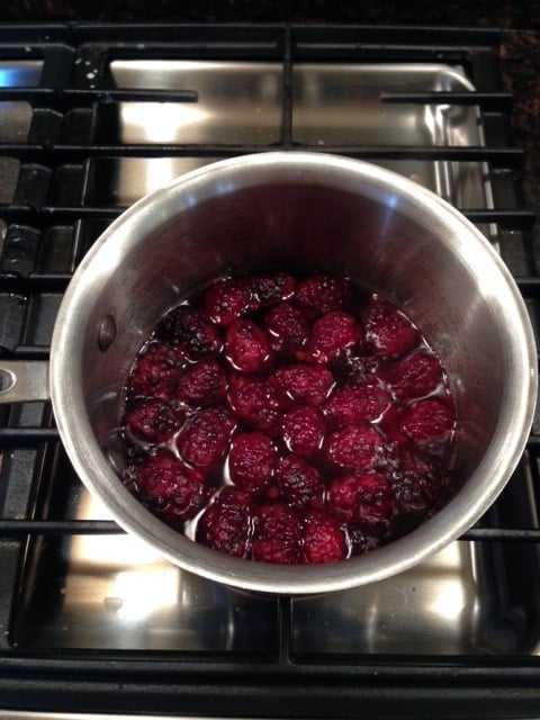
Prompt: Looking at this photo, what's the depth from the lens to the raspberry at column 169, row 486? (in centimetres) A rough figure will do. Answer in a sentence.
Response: The range from the camera to the raspberry at column 169, row 486 is 43 cm.

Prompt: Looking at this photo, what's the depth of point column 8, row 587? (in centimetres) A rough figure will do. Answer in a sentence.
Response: The range from the camera to point column 8, row 587 is 42 cm.

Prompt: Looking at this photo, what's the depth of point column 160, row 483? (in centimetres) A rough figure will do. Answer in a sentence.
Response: The range from the camera to point column 160, row 483 is 43 cm.

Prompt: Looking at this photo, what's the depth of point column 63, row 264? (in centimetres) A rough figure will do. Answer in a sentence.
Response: The range from the camera to point column 63, row 264 is 48 cm.

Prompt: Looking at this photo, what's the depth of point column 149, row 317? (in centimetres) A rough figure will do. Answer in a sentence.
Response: The range from the camera to point column 149, row 317 is 47 cm.

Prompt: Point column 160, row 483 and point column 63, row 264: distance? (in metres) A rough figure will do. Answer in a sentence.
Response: Between point column 160, row 483 and point column 63, row 264, the distance is 0.12 m.

